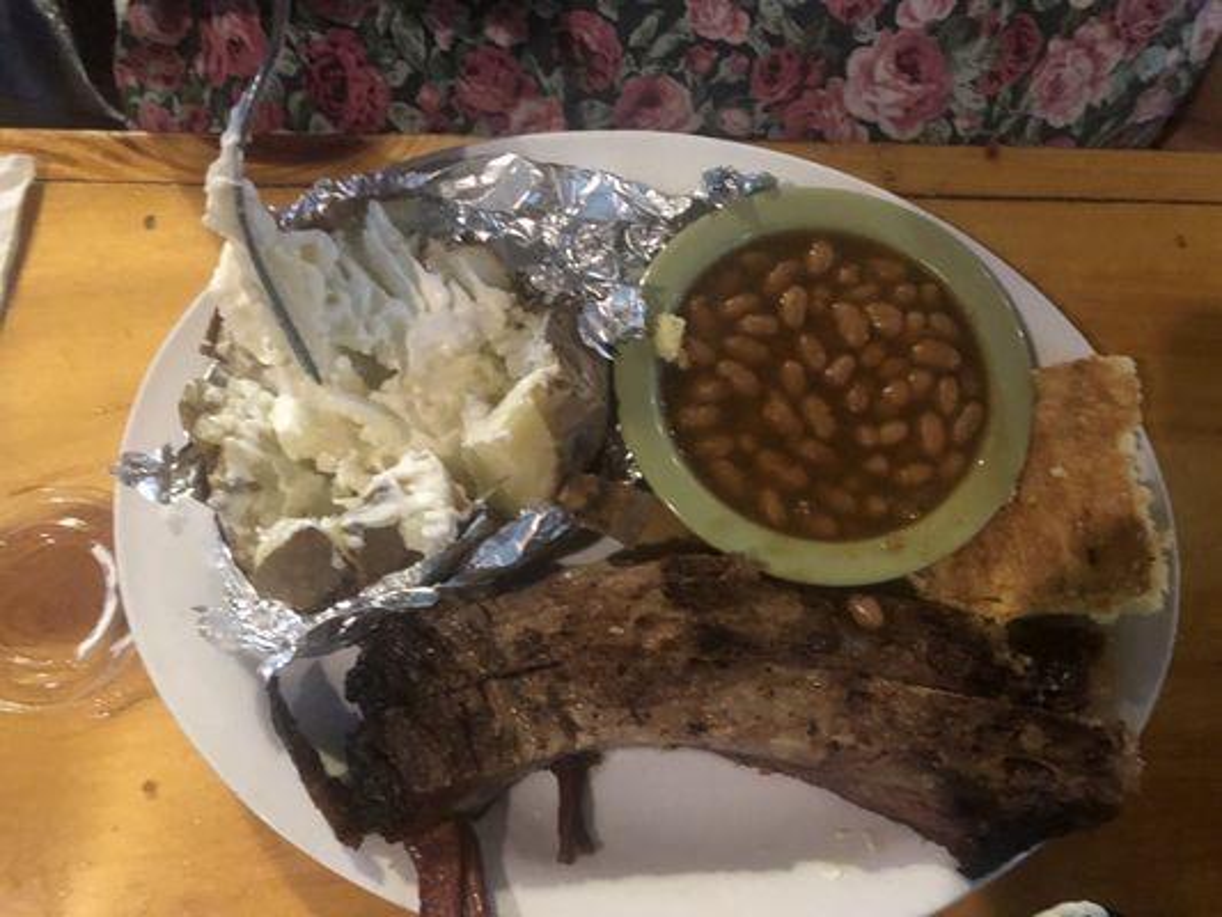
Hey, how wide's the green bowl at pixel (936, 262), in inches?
4.6 inches.

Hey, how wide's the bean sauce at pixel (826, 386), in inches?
3.5 inches.

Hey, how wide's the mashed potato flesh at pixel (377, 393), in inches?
3.8 inches.

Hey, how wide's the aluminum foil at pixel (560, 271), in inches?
4.9 inches.

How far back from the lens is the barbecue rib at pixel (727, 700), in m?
0.484 metres.

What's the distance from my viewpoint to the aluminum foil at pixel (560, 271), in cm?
52.5 centimetres.

